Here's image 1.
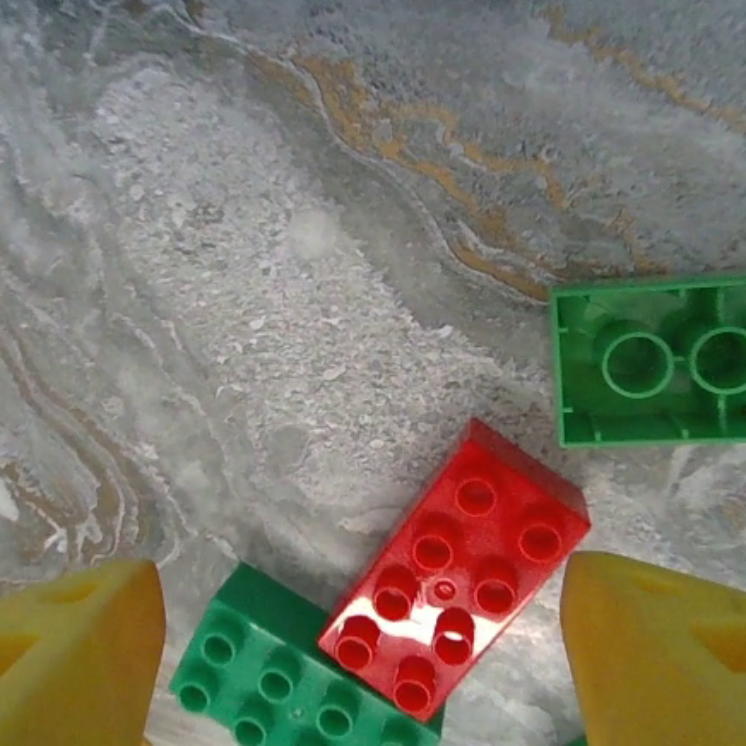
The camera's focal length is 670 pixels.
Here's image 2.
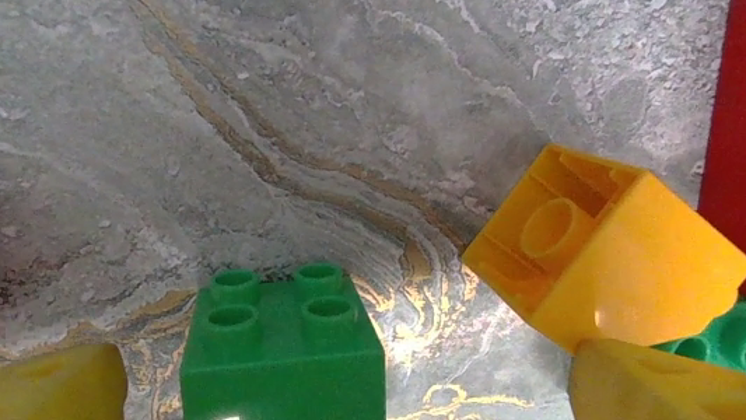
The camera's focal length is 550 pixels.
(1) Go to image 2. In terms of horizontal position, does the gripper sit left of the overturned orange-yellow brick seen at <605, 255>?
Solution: yep
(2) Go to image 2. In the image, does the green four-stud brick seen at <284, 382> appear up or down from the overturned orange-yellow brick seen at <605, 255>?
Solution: down
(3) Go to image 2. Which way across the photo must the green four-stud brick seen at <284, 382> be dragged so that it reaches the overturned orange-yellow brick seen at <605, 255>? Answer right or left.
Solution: right
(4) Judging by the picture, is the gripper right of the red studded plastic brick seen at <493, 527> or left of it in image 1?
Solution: left
